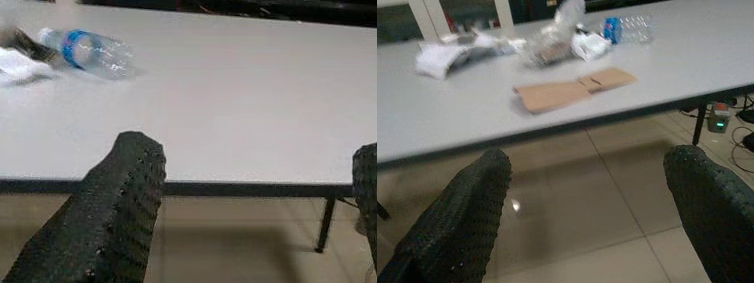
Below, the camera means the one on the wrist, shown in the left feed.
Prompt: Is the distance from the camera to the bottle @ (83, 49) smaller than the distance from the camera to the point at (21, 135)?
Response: no

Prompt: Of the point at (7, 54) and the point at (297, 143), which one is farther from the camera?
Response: The point at (7, 54) is the farther one.

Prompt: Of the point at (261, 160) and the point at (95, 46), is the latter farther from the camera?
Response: yes

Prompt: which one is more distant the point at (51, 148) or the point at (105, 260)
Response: My answer is the point at (51, 148).

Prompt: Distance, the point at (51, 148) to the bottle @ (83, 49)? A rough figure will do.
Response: I get 217 mm.

